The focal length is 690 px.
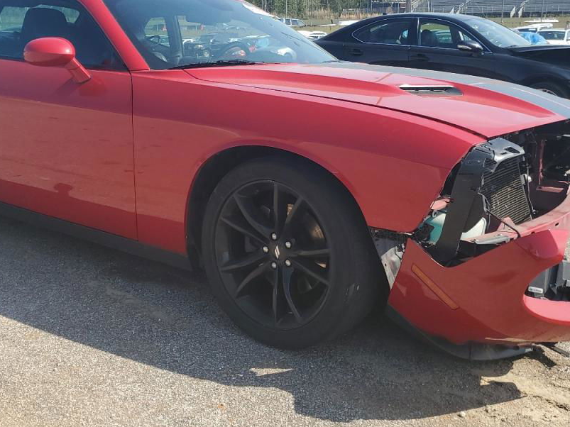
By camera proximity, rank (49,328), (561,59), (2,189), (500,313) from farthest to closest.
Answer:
(561,59), (2,189), (49,328), (500,313)

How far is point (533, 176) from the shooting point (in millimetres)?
3084

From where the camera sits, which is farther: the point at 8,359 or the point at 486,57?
the point at 486,57

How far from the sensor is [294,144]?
2.65m

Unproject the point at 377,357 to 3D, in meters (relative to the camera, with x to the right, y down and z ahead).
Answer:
(0.38, 0.59, 2.89)

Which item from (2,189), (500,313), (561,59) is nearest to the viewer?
(500,313)

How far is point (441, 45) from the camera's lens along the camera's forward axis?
9049 mm

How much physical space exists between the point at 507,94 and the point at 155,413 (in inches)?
77.1

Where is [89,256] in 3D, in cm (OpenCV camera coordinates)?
(-113, 25, 399)

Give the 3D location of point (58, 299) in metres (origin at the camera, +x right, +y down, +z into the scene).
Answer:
(-1.11, 0.42, 3.39)

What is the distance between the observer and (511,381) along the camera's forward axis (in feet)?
9.07

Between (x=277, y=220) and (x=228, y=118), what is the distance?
461mm

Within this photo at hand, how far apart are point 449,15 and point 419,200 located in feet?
25.1

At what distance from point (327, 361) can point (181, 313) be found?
0.79 metres

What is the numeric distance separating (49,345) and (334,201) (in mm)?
1359

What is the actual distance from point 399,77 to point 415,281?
1.13 m

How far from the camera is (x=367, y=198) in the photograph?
252 centimetres

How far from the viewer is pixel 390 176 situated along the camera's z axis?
2.45 m

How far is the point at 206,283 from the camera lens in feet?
12.1

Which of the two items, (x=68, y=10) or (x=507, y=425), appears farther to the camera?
(x=68, y=10)

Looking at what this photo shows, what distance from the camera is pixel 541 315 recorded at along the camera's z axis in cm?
243

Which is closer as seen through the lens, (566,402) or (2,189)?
(566,402)

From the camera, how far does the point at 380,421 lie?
245 cm
